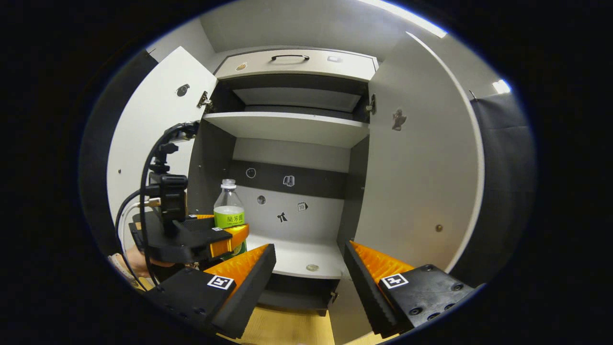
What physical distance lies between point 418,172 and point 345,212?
400mm

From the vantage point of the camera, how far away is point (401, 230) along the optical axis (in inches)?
6.45

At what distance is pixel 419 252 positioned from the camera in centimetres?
11.4

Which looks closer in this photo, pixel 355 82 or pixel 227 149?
pixel 355 82

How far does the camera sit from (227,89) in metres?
0.413

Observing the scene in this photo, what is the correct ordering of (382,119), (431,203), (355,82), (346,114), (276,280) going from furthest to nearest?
(346,114) → (276,280) → (355,82) → (382,119) → (431,203)

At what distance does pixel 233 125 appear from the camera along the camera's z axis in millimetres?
434

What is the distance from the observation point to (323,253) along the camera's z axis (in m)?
0.448

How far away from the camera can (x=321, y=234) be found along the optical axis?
0.565 meters

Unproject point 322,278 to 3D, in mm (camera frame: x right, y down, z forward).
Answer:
(40, 310, 324)

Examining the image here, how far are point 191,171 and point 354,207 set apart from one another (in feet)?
1.612

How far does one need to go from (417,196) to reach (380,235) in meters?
0.107

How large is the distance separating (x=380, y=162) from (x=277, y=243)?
0.443 m

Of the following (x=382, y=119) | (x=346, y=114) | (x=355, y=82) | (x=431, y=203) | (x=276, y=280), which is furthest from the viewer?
(x=346, y=114)

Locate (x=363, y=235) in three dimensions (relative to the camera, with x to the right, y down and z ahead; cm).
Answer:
(11.8, 14.2, 28.6)

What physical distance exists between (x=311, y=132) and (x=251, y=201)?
373mm

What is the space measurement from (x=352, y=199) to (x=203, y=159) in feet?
1.621

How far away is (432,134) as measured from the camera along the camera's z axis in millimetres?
126

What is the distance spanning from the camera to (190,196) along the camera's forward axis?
1.159ft

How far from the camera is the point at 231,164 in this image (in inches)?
22.81

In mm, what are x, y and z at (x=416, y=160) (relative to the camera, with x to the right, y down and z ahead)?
(139, -22, 158)

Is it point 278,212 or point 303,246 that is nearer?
point 303,246

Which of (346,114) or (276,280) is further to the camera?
(346,114)
